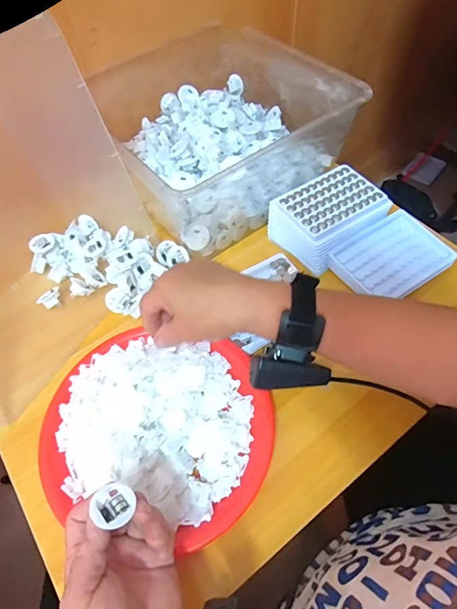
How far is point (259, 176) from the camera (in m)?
0.51
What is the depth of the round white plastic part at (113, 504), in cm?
30.6
